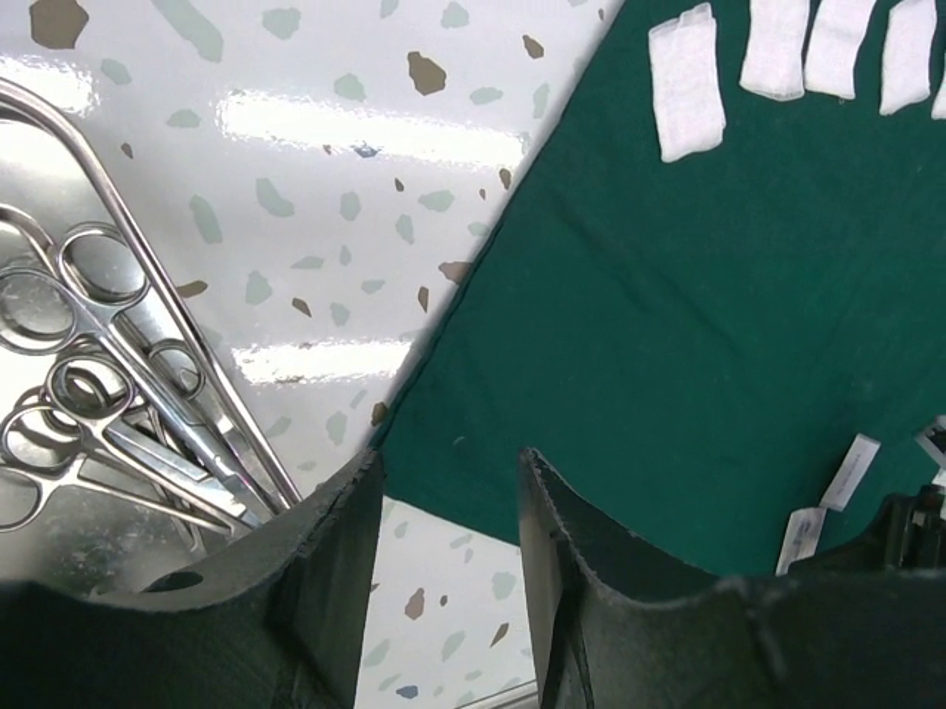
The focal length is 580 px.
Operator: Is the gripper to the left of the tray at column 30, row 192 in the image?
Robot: No
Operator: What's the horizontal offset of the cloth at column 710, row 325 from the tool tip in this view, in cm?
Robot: Right 15.6 centimetres
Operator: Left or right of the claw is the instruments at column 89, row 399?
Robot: Left
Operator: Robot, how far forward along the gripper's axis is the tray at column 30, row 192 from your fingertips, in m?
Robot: 0.095 metres
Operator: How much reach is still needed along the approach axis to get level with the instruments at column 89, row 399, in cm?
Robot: 5.6 centimetres
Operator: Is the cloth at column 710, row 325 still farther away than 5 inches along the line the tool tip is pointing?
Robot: Yes
